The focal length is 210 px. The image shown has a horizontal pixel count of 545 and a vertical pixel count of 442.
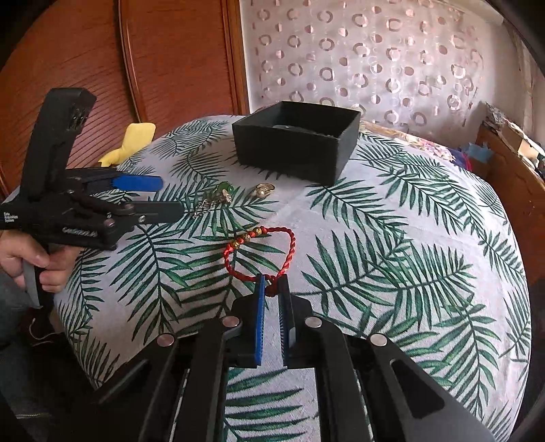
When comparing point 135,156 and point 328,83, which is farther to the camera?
point 328,83

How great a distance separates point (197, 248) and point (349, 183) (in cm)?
17.1

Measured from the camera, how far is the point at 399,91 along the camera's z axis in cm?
132.4

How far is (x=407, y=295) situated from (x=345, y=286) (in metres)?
0.050

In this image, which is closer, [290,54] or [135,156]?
[135,156]

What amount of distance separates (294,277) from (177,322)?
90 mm

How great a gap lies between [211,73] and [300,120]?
42.25 inches

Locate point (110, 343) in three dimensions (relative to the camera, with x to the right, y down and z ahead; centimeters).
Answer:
(-12.6, 8.9, 10.9)

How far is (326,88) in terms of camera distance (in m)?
1.657

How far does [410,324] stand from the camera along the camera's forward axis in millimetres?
110

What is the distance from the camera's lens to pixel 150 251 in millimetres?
172

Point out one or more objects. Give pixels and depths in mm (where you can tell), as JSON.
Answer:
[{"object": "open black box", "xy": [296, 143], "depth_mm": 198}, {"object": "short silver chain", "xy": [204, 206]}, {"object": "red braided cord bracelet", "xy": [259, 252]}, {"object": "gold ring", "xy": [264, 190]}, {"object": "wooden wardrobe", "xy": [177, 54]}]

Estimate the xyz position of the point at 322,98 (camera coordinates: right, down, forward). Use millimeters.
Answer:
(512, -1305, 1757)

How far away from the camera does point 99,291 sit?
14.2cm

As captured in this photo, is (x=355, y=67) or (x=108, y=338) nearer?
(x=108, y=338)

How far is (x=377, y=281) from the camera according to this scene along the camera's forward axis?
0.447 ft

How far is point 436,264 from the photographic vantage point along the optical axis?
5.42 inches

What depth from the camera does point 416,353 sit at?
94mm
